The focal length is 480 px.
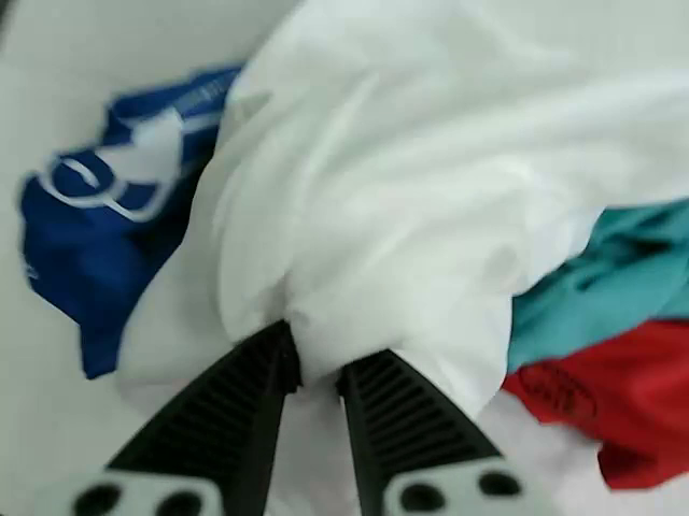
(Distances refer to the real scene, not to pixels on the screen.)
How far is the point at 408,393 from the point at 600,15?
0.230m

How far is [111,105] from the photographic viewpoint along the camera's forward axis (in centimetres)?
23.9

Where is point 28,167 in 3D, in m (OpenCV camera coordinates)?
(-0.189, -0.055, 0.291)

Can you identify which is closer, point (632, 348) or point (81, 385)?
point (632, 348)

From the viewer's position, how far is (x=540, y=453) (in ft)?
0.862

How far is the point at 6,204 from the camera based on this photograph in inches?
11.62

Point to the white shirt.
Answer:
[431,194]

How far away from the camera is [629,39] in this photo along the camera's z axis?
0.237 meters

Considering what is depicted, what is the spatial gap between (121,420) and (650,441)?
278 mm

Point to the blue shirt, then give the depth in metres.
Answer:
(97, 226), 0.219 metres

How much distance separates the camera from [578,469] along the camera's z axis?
261 mm

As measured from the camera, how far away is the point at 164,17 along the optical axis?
278mm

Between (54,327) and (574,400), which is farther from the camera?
(54,327)

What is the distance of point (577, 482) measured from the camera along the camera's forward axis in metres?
0.261

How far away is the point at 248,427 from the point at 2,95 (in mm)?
301

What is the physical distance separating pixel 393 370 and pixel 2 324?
0.292 meters

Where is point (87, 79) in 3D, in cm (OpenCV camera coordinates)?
(-14.9, -10.5, 28.2)

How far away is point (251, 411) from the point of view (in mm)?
97

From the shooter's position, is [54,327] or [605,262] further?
[54,327]
